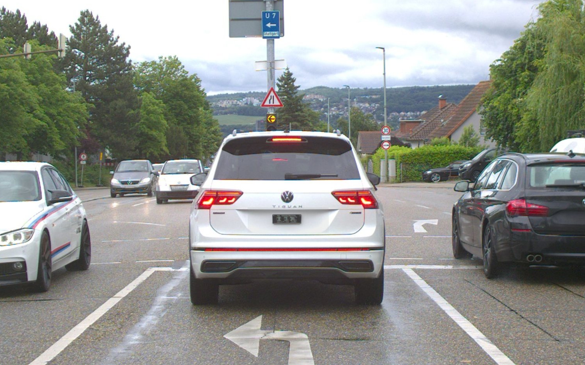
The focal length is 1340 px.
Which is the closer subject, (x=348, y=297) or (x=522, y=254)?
(x=348, y=297)

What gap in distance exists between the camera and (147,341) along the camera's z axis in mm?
10521

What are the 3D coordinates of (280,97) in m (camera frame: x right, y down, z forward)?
(-0.42, -3.05, 48.12)

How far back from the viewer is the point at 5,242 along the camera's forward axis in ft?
46.9

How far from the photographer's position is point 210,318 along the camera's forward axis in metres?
11.9

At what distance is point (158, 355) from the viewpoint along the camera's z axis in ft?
31.8

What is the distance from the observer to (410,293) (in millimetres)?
13800

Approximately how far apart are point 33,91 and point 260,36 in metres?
33.9

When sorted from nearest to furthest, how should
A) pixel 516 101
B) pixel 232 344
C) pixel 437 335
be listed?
pixel 232 344, pixel 437 335, pixel 516 101

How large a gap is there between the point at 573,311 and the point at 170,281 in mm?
4823

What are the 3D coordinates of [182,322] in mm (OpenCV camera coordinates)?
(-962, 1220, 11698)

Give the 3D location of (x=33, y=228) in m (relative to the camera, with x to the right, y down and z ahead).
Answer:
(-2.81, 0.50, 14.49)

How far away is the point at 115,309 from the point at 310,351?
10.8 feet

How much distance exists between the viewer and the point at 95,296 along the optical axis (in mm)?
13967

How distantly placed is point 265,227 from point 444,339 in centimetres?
201

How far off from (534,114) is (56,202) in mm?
41700

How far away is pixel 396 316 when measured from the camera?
39.6 feet

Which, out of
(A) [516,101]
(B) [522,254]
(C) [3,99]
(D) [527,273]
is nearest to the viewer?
(B) [522,254]

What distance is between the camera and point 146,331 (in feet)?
36.4

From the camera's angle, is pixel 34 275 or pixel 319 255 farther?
pixel 34 275

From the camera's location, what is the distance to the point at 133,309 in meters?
12.5

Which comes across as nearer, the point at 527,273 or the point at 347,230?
the point at 347,230

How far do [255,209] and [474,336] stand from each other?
7.50 feet
